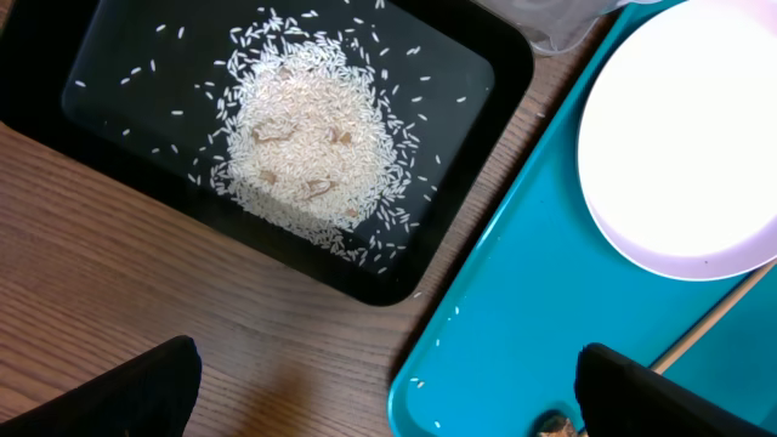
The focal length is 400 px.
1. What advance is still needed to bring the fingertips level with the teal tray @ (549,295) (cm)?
16.7 centimetres
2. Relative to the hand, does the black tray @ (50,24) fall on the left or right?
Left
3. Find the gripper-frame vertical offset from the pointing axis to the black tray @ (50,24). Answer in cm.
7.4 centimetres up
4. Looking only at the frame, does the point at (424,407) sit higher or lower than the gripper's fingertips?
Lower
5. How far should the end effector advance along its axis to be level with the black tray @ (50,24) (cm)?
18.3 centimetres
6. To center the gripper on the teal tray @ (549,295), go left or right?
Right
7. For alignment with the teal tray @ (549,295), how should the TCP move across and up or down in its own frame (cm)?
11.9 centimetres right, 10.7 centimetres down
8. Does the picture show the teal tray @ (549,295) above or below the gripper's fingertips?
Above
